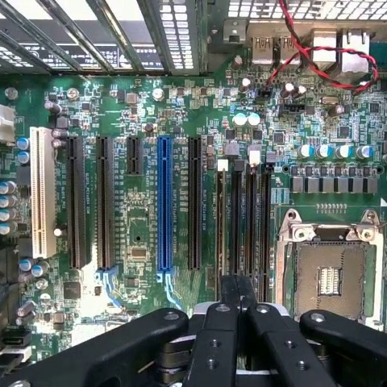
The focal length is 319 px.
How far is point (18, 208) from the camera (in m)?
0.221
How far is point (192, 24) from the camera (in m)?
0.146
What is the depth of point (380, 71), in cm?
22.0
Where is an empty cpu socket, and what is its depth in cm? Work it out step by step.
Position in the image: (329, 270)
Edge pixels: (276, 263), (376, 270)
Span in the image = sqrt((376 - 276)^2 + (270 - 263)^2) = 100 px
Physical span: about 7.4 cm
Distance from the camera = focal length * physical span / span in the image = 319 * 7.4 / 100 = 23.6 cm
